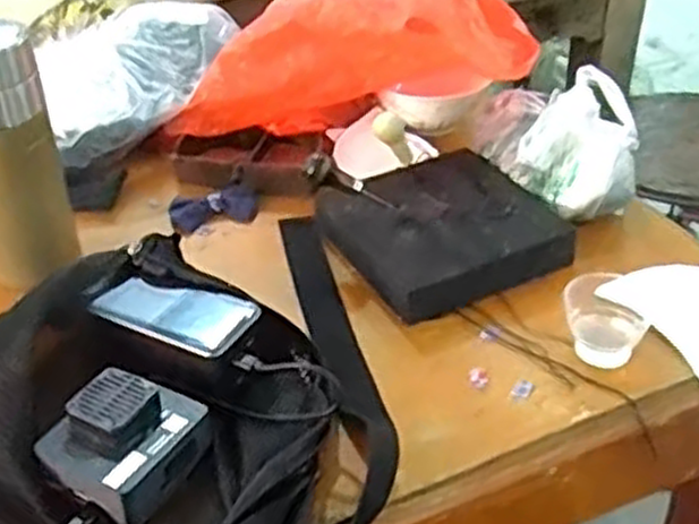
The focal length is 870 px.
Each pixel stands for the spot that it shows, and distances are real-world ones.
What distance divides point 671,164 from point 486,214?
493 millimetres

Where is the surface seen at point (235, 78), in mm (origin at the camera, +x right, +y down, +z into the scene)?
(-102, -164, 773)

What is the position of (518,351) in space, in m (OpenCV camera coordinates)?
(0.113, 0.060, 0.591)

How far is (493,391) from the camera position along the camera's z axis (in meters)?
0.564

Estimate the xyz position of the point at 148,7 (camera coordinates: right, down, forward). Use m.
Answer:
(-0.203, -0.258, 0.871)

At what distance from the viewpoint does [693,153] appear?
1080 millimetres

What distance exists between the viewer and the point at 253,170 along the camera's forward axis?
0.758 meters

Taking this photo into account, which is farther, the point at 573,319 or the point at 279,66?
the point at 279,66

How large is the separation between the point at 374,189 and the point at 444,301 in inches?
5.08

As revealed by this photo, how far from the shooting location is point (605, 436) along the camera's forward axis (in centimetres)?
54.0

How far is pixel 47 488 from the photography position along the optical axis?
1.623 feet

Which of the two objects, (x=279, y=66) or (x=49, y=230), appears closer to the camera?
(x=49, y=230)

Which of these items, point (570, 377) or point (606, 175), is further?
point (606, 175)

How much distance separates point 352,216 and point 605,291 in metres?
0.194

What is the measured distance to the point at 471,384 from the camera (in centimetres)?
57.0

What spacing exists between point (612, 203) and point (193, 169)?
1.170 ft

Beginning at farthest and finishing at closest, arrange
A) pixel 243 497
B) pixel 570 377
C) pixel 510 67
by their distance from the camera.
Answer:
pixel 510 67
pixel 570 377
pixel 243 497

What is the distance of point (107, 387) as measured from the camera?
51.6cm

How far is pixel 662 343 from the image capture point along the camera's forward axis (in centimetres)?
58.8

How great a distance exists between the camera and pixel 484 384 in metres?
0.570

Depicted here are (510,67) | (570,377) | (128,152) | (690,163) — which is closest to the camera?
(570,377)

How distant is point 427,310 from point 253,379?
137mm

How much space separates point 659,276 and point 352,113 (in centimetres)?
31.4
